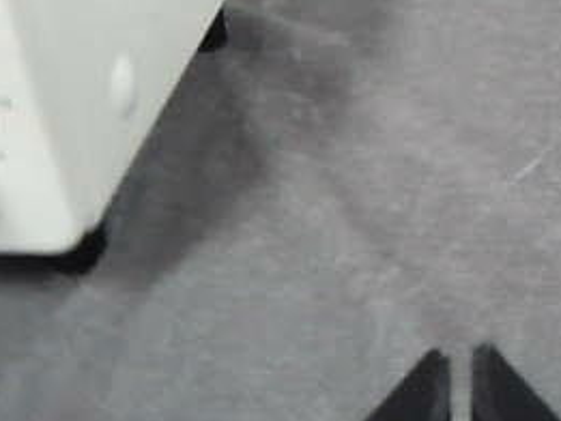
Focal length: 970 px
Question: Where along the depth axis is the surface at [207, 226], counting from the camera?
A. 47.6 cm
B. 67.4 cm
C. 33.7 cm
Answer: C

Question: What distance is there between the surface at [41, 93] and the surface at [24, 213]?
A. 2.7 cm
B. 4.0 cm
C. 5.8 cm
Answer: B

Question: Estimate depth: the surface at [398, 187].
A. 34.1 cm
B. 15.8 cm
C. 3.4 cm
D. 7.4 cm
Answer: A

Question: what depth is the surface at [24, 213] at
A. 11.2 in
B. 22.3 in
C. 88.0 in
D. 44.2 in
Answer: A

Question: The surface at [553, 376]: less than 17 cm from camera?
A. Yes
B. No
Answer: B

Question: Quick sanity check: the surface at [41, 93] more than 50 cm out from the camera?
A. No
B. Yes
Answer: A

